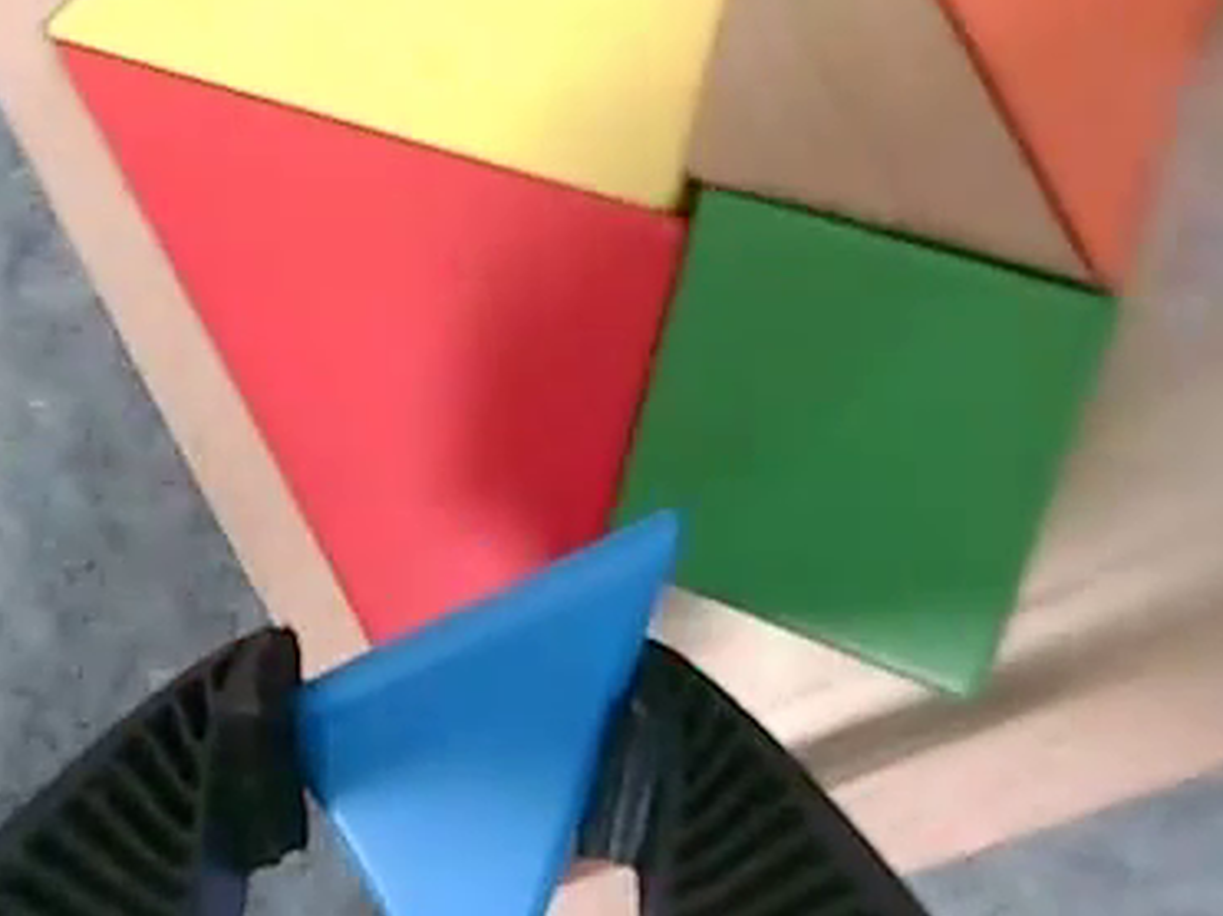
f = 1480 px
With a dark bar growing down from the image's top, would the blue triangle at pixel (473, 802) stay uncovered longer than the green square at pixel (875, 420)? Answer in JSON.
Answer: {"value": "yes"}
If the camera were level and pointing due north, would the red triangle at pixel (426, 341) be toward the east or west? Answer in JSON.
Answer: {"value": "west"}
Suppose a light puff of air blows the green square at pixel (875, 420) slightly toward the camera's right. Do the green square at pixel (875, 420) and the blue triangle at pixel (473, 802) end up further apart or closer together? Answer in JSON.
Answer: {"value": "further apart"}
